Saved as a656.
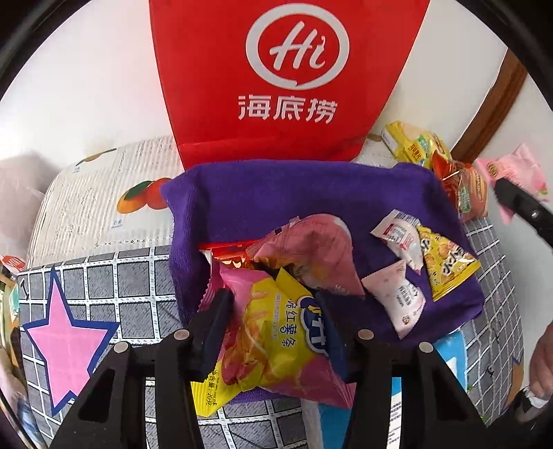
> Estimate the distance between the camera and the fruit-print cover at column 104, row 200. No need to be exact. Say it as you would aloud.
Twenty centimetres
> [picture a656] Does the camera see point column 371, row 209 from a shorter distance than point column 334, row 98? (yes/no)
No
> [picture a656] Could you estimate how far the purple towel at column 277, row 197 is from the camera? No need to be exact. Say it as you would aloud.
Twenty-one centimetres
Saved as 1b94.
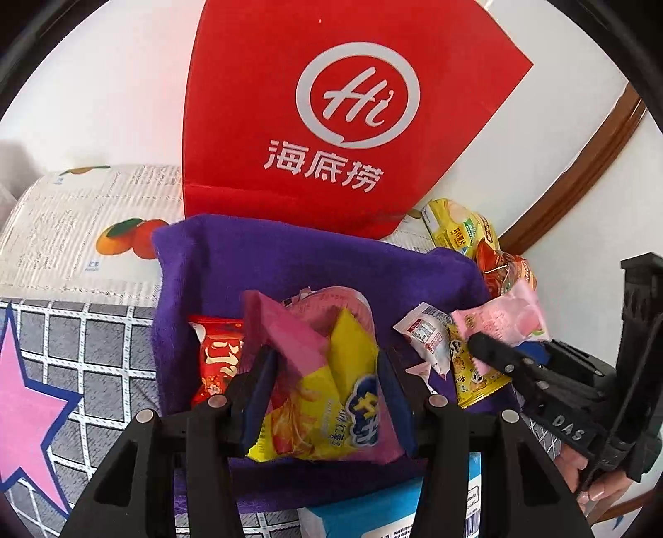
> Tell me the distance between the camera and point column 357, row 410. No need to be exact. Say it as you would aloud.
Eleven centimetres
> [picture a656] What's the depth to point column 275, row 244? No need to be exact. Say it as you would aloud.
Fifteen centimetres
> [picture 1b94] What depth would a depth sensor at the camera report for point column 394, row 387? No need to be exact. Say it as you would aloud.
Nine centimetres
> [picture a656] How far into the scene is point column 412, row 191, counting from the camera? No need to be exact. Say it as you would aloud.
Twenty-four centimetres
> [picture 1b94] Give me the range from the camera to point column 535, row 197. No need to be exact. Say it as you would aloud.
Forty-two centimetres
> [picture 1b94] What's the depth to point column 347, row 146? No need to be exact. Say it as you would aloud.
Seventeen centimetres
